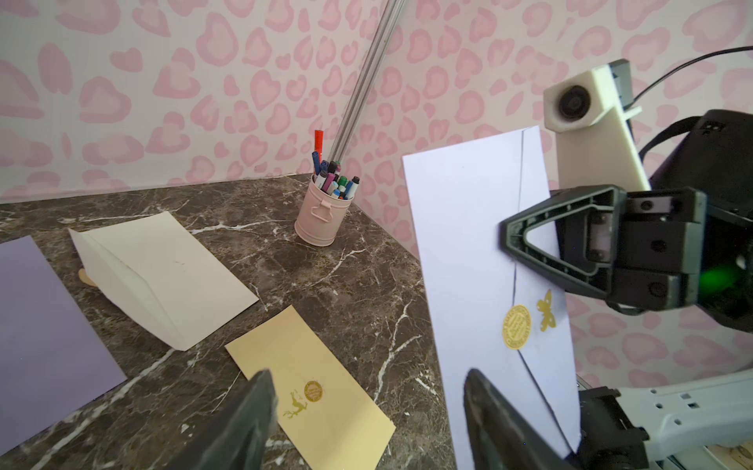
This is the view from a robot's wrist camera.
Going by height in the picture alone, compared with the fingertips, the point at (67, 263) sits higher.
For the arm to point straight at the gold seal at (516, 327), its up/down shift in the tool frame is 3.0 cm down.
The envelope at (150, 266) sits 39.9 cm from the gripper's fingertips.
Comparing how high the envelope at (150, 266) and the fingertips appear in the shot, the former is higher.
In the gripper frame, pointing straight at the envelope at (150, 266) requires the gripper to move down.
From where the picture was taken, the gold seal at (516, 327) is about 15.7 cm away.
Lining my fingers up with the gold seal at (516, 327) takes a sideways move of 8.9 cm right.
